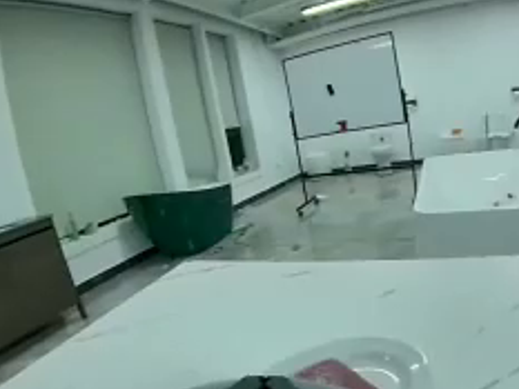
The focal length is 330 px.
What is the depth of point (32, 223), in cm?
193.2
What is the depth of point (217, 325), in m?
0.40
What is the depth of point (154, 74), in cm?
354.7
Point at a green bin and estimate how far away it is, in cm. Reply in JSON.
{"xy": [179, 214], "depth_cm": 314.5}
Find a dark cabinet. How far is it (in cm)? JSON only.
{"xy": [7, 281], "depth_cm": 177.2}
